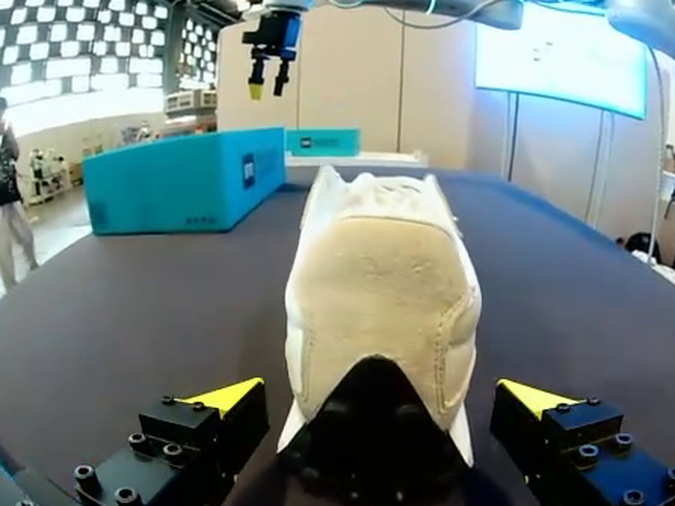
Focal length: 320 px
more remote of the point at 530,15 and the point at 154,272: The point at 530,15.
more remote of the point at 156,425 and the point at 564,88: The point at 564,88.
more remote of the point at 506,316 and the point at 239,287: The point at 239,287.
